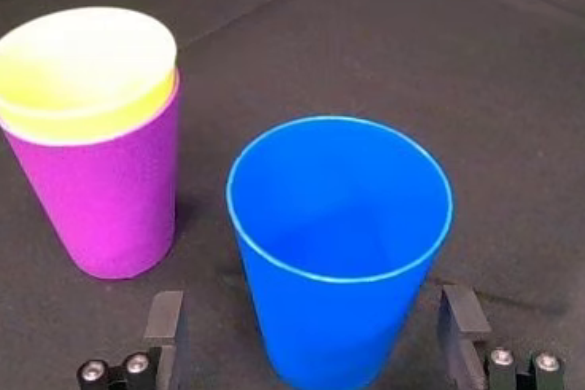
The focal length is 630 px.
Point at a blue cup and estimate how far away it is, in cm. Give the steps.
Position in the image: (339, 202)
Endpoints: (318, 116), (383, 366)
Apparent span = √((383 − 318)² + (366 − 116)²) = 258 px
Real span ≈ 8.6 cm
Distance from the camera = focal length × real span ÷ apparent span = 630 × 8.6 ÷ 258 = 21.0 cm
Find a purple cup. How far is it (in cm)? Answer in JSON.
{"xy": [105, 193], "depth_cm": 21.1}
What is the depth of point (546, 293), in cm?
24.9
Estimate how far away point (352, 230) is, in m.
0.227
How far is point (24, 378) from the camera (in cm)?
21.9
